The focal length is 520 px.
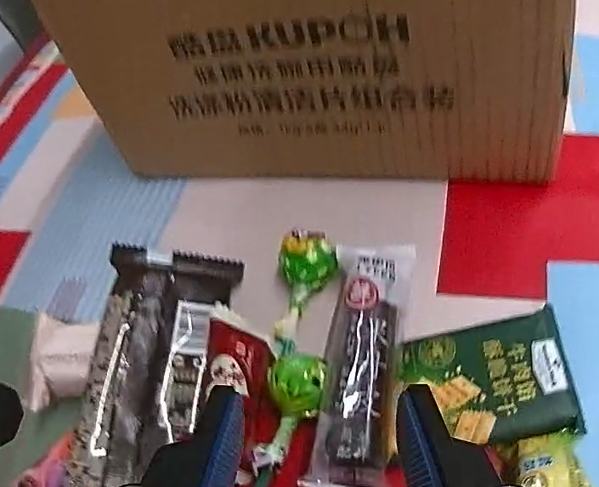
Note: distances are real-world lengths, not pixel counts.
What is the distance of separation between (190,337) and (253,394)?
38 mm

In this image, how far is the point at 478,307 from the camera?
0.659ft

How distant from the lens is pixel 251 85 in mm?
220

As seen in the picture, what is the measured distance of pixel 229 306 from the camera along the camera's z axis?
226 millimetres

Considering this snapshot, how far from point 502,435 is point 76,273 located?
9.02 inches

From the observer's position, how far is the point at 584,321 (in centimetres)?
18.4

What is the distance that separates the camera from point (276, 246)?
9.71 inches

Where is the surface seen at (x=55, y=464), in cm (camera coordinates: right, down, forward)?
(-10.5, 9.3, 19.2)

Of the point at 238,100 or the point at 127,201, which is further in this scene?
the point at 127,201

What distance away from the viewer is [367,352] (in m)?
0.179

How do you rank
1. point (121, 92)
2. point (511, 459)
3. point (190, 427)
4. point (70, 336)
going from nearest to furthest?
point (511, 459) → point (190, 427) → point (70, 336) → point (121, 92)

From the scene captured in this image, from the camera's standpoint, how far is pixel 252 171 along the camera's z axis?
0.890ft

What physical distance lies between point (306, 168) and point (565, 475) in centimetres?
18.2

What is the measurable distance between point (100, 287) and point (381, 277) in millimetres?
147

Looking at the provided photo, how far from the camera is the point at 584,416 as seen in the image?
0.531 ft

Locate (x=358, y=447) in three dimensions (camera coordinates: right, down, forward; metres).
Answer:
(0.019, 0.065, 0.157)

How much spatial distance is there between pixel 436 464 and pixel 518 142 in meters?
0.162

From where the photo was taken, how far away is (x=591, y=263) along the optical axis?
198mm

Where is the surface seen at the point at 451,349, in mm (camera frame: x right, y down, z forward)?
(55, 39, 183)

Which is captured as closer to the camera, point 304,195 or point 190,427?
point 190,427

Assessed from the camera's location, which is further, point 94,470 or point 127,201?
point 127,201

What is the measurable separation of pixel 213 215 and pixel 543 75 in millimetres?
173

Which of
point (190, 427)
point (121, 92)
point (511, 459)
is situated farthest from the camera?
point (121, 92)
